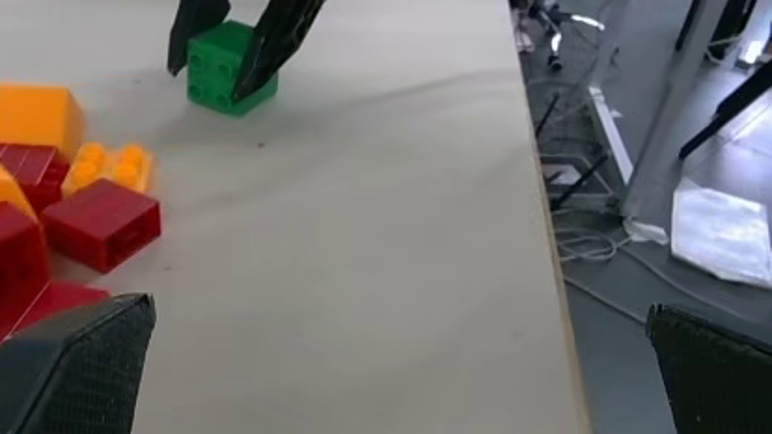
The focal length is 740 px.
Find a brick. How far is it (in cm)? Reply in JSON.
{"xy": [103, 220], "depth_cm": 25.5}
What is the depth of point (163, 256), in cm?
26.5
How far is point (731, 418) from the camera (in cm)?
8.2
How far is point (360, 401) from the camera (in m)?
0.224
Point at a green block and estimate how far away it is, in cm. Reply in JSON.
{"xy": [215, 53], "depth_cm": 35.9}
